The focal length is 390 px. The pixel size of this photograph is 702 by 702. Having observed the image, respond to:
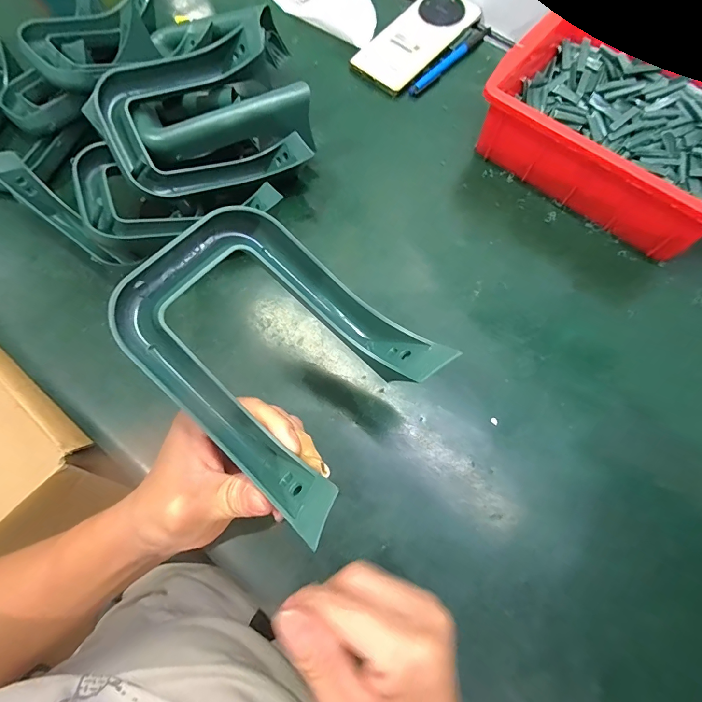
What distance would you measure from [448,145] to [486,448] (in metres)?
0.33

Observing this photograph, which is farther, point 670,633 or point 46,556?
point 670,633

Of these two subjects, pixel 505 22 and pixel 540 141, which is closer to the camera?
pixel 540 141

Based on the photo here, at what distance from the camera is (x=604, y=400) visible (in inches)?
13.04

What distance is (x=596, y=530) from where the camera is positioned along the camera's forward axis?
0.975 ft

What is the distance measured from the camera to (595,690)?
0.877ft

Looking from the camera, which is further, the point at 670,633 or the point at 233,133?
the point at 233,133

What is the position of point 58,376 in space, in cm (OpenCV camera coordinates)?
(-25.6, 2.2, 33.7)

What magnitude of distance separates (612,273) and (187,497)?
40.5cm

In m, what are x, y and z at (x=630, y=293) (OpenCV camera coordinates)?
(0.262, -0.054, 0.361)

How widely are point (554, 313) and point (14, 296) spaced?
20.16 inches

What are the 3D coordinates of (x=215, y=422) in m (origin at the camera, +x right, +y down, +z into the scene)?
(-0.076, 0.040, 0.214)

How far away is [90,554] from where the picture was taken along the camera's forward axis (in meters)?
0.24

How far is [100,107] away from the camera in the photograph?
32.8cm

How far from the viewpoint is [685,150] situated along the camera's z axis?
0.37 metres

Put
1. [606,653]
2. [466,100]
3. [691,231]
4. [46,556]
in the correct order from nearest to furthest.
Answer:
[46,556], [606,653], [691,231], [466,100]

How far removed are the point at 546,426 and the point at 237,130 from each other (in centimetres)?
37.7

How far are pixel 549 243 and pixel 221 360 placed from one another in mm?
335

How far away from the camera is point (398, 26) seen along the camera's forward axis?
1.513 ft

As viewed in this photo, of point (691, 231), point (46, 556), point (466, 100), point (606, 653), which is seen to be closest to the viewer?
point (46, 556)

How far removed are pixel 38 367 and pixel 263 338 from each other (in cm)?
20.1

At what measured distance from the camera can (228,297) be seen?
36.7 cm

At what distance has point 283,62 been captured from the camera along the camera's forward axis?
1.434ft
